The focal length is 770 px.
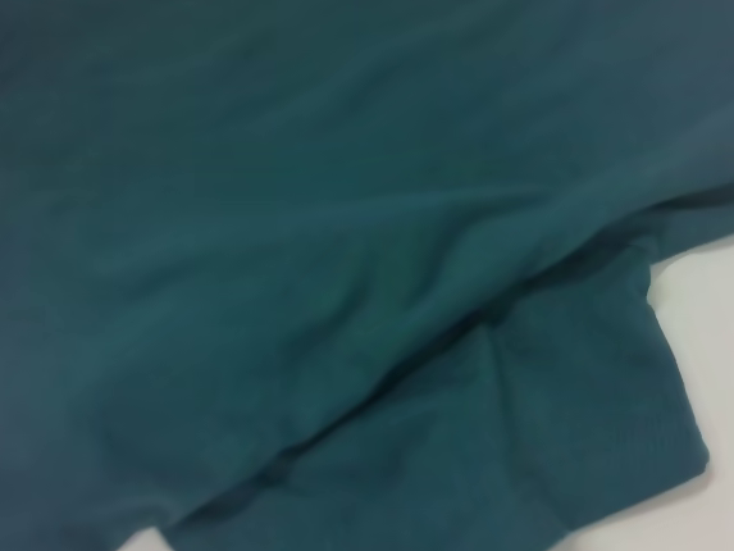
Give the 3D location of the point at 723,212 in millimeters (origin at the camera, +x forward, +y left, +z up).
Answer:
(297, -135, 24)

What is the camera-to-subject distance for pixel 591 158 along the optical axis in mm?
298

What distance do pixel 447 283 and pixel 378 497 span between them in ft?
0.247

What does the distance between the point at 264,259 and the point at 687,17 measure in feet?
0.691

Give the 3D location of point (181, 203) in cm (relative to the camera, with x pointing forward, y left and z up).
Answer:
(26.3, 6.3, 2.4)

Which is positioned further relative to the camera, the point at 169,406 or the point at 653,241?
the point at 653,241

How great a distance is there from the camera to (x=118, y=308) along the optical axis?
245 millimetres

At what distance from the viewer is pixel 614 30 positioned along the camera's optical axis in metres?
0.321

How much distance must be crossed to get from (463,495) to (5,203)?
0.174m

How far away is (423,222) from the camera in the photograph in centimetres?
27.2

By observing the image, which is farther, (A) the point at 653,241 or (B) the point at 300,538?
(A) the point at 653,241

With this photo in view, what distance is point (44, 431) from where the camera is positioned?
8.82 inches

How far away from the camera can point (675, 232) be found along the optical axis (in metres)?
0.289

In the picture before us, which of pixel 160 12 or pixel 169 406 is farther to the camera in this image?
pixel 160 12

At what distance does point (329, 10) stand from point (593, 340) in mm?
158

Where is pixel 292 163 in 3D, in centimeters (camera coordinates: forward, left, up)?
(27.6, 2.6, 4.0)

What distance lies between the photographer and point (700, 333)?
28.1 cm

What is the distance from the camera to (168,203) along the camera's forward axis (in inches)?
10.33

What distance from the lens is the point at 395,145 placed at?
286 mm

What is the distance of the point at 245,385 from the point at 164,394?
24 mm

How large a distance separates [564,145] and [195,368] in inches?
6.37
